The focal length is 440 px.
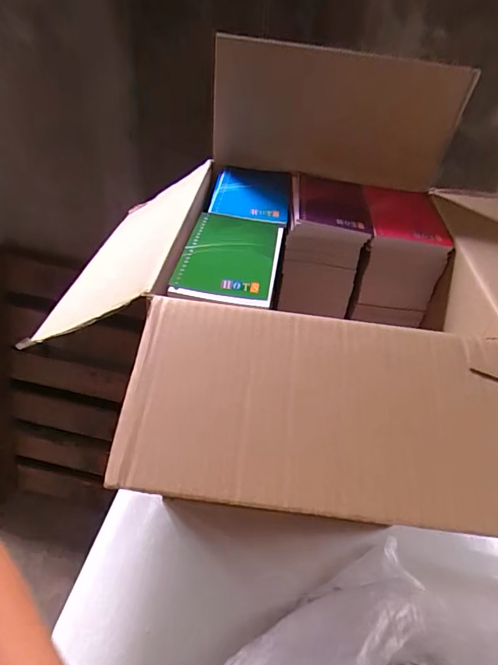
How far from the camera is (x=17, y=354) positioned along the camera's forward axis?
3.751 ft

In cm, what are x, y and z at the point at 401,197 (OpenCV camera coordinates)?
(17.2, -15.3, 49.3)

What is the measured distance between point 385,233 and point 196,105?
1.799 feet

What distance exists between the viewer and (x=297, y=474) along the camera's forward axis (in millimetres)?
268

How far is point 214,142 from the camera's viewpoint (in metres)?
0.852

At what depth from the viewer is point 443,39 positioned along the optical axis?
0.653 m

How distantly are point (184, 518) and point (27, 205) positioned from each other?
90.1 centimetres

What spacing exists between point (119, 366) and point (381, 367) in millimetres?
885

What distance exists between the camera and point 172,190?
0.556m

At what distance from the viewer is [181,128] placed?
963 millimetres

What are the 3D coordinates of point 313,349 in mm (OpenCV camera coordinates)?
(46, 12, 308)

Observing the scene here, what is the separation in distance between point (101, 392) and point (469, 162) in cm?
99.8

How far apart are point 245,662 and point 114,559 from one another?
0.226m

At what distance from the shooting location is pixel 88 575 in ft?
1.477

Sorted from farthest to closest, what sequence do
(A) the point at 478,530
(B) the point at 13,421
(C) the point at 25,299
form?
(B) the point at 13,421
(C) the point at 25,299
(A) the point at 478,530

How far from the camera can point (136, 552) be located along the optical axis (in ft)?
1.545

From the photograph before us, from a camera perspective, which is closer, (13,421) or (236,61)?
(236,61)

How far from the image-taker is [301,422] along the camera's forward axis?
28.6 centimetres

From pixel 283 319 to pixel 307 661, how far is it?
0.220 m

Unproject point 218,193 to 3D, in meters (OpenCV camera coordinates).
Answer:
(-0.033, -0.152, 0.479)

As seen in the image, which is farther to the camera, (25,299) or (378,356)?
(25,299)

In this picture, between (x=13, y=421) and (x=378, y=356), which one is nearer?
(x=378, y=356)

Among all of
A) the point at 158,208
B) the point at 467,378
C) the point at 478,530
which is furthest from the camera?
the point at 158,208
